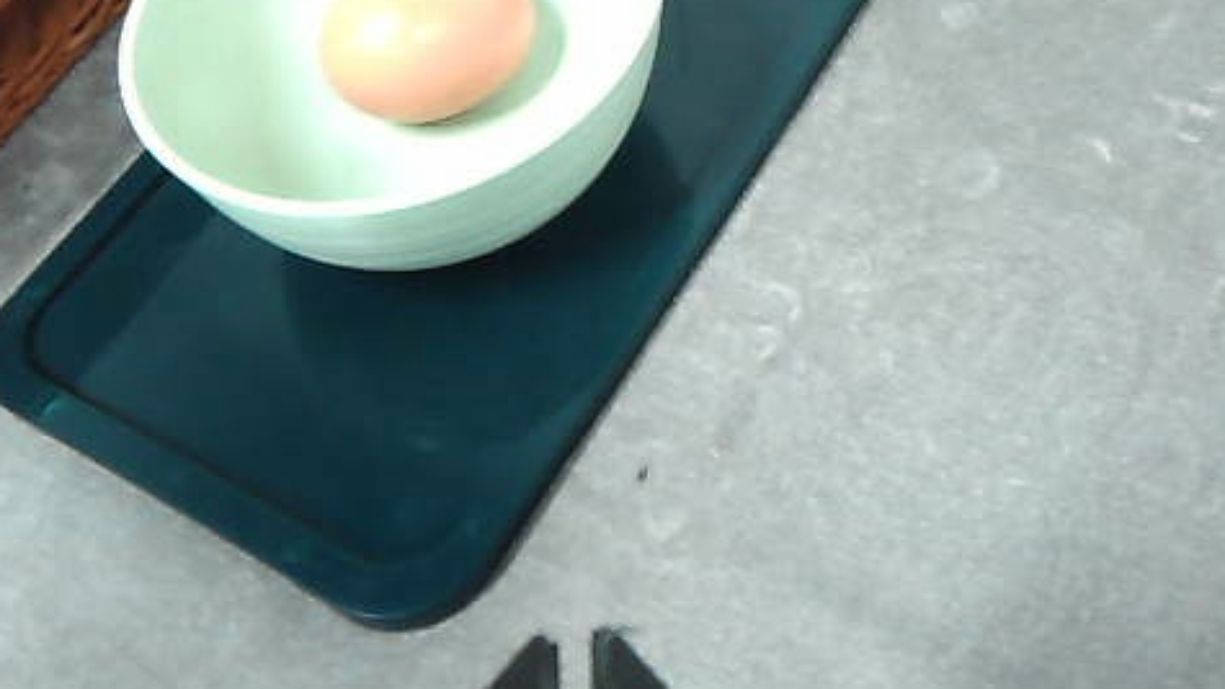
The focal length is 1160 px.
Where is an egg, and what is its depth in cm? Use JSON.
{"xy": [426, 34], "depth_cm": 29.6}
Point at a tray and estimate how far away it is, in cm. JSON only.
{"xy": [362, 427], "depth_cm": 28.9}
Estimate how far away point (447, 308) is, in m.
0.303
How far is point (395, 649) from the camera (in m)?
0.264
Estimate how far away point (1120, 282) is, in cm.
27.8
